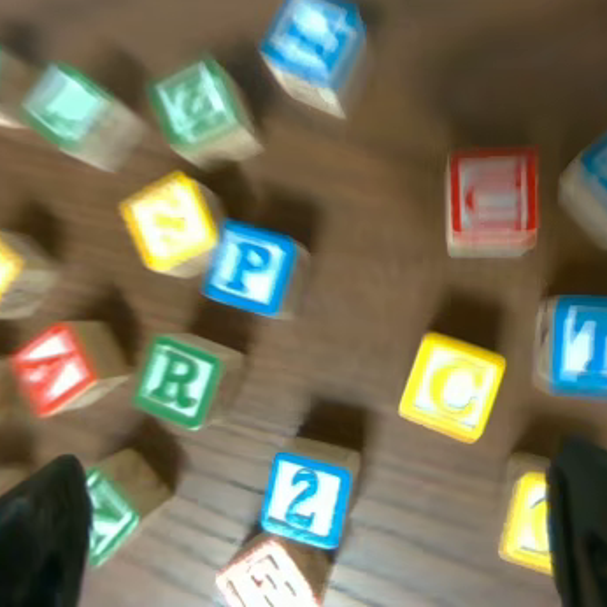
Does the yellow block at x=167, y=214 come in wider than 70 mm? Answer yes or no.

No.

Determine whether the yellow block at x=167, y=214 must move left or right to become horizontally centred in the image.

Right.

